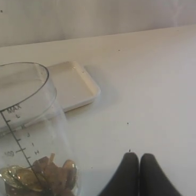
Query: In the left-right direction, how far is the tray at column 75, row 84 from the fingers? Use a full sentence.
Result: The sideways correction needed to align the end effector with the tray at column 75, row 84 is 0.117 meters to the left.
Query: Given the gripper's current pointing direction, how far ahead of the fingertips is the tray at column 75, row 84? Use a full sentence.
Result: Ignoring sideways offset, the tray at column 75, row 84 is ahead of the fingertips along the tool axis by 0.412 meters.
